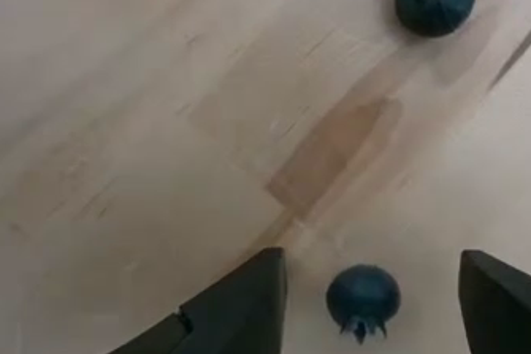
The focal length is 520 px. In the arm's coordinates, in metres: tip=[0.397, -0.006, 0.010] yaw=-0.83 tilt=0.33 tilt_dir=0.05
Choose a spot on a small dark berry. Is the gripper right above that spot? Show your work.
Small dark berry: pixel (365, 297)
Where the gripper would land: (374, 271)
Gap right in the picture ≈ -0.003 m
Gap up in the picture ≈ -0.004 m
Picture right, in the arm's axes = (cos(yaw), sin(yaw)) = (cos(-0.83), sin(-0.83)) = (0.675, -0.738)
Picture up, in the arm's axes = (-sin(yaw), cos(yaw)) = (0.738, 0.675)
Move = gap right × picture right + gap up × picture up = -0.003 × (0.675, -0.738) + (-0.004) × (0.738, 0.675) = (-0.005, 0.000) m
New position = tip + move = (0.397, -0.006) + (-0.005, 0.000) = (0.392, -0.006) m
Length of the move = √((-0.005)² + 0.000²) = 0.005 m
Lined up (within 0.02 m)? 0.005 < 0.02, so yes
